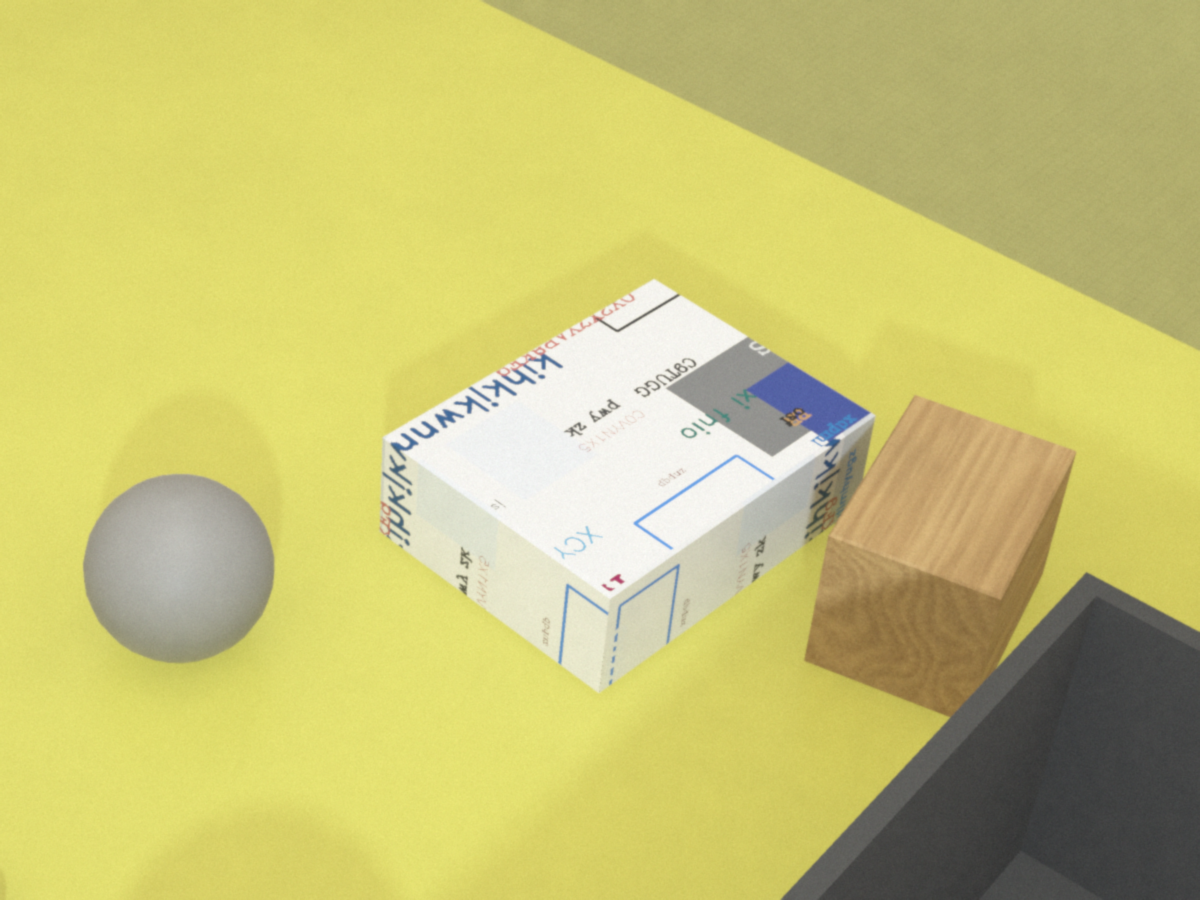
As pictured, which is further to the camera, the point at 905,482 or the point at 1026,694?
the point at 905,482

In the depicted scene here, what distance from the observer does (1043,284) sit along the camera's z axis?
0.651 meters

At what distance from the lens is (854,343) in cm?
62.4

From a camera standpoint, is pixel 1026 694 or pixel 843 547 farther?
pixel 843 547

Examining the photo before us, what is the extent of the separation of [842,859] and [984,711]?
45mm

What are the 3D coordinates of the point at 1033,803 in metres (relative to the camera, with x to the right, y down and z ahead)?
(0.086, 0.070, 0.484)

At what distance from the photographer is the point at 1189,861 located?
46.6cm

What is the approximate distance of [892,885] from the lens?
422mm

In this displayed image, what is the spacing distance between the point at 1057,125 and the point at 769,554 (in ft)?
5.165

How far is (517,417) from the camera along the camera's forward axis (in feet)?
1.783

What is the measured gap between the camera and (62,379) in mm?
587

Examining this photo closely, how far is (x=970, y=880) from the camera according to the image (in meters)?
0.469

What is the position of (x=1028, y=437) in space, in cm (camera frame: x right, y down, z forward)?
(9.5, -0.3, 53.9)

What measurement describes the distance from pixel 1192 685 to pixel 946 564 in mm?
74

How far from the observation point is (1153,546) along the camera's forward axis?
57.3 centimetres

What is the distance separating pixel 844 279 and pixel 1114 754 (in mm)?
211

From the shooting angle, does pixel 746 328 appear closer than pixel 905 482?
No

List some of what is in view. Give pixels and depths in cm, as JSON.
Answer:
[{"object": "ball", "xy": [178, 568], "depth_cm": 49.2}, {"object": "box", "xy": [622, 479], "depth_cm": 53.0}]
